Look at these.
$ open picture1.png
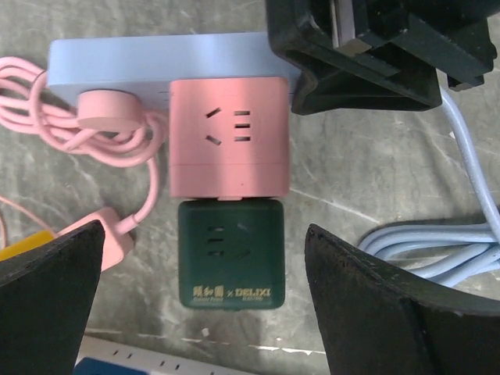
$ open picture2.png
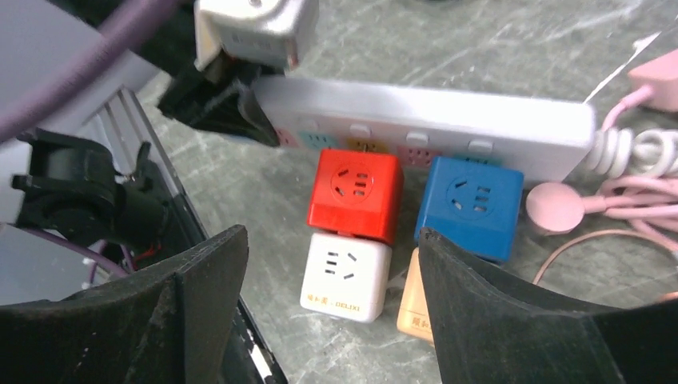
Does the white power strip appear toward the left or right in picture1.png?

Left.

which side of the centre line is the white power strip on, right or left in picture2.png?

Right.

